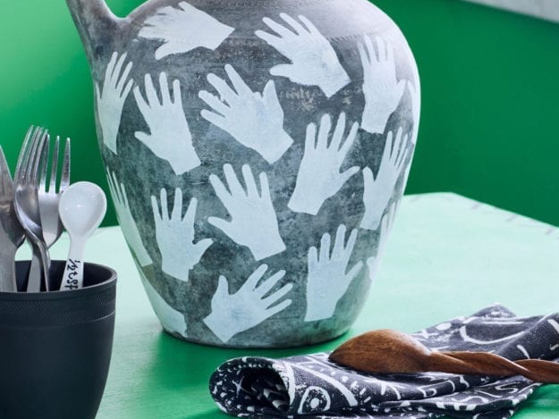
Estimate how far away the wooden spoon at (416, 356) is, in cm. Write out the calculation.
Opposite edges: (330, 359), (464, 359)
True size across the line of sight ≈ 9.0 cm
Size in pixels = 464 - 330 = 134 px
Focal length ≈ 2950 px
Depth = focal length * true size / size in pixels = 2950 * 9.0 / 134 = 198.1 cm
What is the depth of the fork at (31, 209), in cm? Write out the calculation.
Opposite edges: (32, 126), (31, 292)
True size across the line of sight ≈ 10.8 cm
Size in pixels = sqrt((32 - 31)^2 + (292 - 126)^2) = 166 px
Depth = focal length * true size / size in pixels = 2950 * 10.8 / 166 = 191.9 cm
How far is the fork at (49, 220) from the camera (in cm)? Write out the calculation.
Opposite edges: (57, 136), (44, 290)
True size across the line of sight ≈ 10.1 cm
Size in pixels = sqrt((57 - 44)^2 + (290 - 136)^2) = 155 px
Depth = focal length * true size / size in pixels = 2950 * 10.1 / 155 = 192.2 cm
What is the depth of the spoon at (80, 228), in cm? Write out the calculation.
Opposite edges: (82, 181), (82, 287)
True size across the line of sight ≈ 6.8 cm
Size in pixels = 287 - 181 = 106 px
Depth = focal length * true size / size in pixels = 2950 * 6.8 / 106 = 189.2 cm
